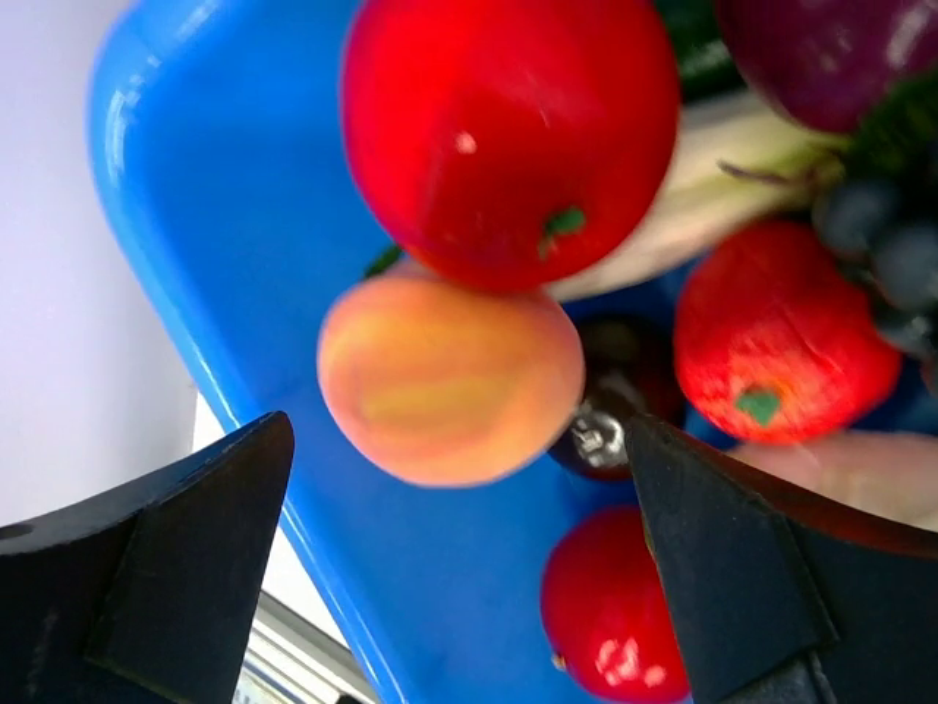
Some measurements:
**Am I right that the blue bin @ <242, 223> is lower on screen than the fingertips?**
No.

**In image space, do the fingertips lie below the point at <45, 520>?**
No.

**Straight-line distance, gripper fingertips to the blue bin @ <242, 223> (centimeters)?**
9.7 cm.

